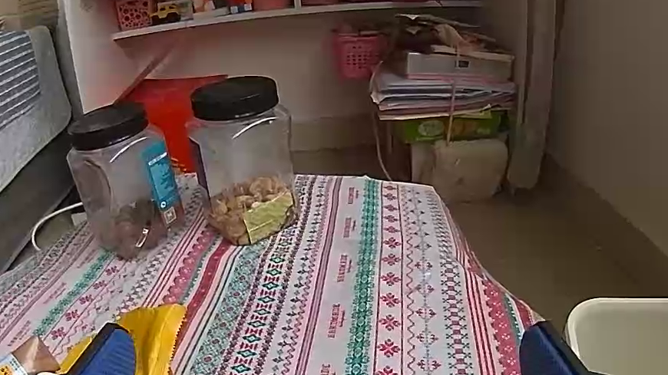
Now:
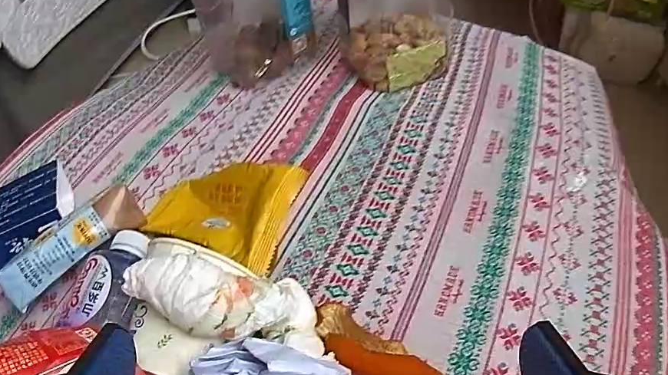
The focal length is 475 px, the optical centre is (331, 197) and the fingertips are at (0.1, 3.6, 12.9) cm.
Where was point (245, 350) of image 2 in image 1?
out of view
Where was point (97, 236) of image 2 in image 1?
out of view
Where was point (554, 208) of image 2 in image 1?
[405, 302]
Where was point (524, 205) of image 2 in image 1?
[377, 304]
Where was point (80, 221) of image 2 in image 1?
[3, 366]
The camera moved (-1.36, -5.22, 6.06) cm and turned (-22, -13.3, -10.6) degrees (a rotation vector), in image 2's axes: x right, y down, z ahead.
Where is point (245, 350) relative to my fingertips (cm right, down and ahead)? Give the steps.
Match in image 1: out of view, so can't triangulate
Estimated depth: about 20.9 cm
Right of the camera: about -4.0 cm
Down from the camera: about 7.1 cm
Offset = (right, down, depth) - fingertips = (-4.0, 7.1, 20.9) - (0.1, 3.6, 12.9) = (-4.1, 3.5, 8.0) cm
Between the fingers? no
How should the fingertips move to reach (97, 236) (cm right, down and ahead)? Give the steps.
Match in image 1: out of view, so can't triangulate
Estimated depth: about 29.3 cm
Right of the camera: about -15.9 cm
Down from the camera: about 2.7 cm
Offset = (right, down, depth) - fingertips = (-15.9, 2.7, 29.3) - (0.1, 3.6, 12.9) = (-16.0, -0.9, 16.4) cm
Between the fingers? no
